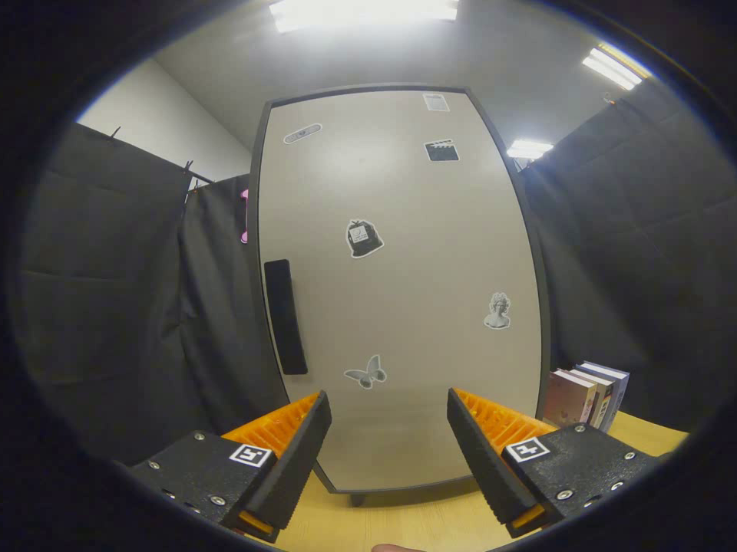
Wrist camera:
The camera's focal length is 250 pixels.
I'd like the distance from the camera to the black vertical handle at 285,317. 28.1 centimeters
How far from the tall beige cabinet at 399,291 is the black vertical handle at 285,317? 13.8 centimeters
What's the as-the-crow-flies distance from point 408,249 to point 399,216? 4.9 centimeters
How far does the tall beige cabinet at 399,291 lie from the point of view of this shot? 29.1 centimeters
